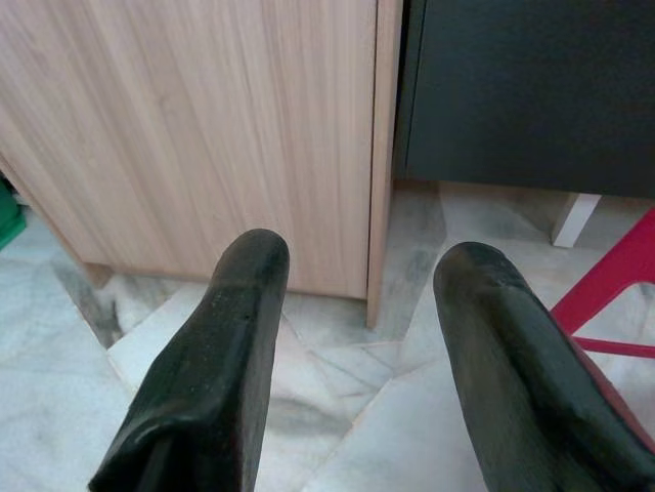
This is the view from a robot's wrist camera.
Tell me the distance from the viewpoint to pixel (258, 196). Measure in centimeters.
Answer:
About 55.6 centimeters.
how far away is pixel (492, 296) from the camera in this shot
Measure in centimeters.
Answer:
About 7.6 centimeters.
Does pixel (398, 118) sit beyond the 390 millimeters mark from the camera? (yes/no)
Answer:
Yes.
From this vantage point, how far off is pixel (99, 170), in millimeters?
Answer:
About 576 millimeters.
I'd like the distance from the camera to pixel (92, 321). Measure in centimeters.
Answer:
About 78.5 centimeters.
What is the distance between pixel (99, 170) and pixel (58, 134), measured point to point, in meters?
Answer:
About 0.064 meters.
